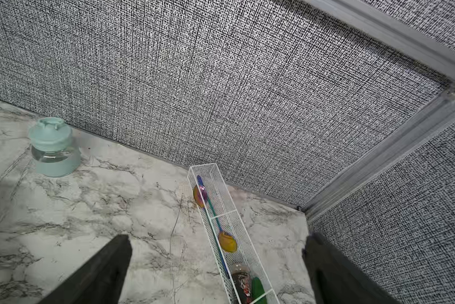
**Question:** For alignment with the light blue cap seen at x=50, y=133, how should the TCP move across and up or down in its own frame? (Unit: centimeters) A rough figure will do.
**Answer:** left 34 cm; down 7 cm

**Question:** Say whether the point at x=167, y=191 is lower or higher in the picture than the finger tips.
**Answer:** higher

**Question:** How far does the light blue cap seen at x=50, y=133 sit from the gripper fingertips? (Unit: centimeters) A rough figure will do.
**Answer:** about 44 cm

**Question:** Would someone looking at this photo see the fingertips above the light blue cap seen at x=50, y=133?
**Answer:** no

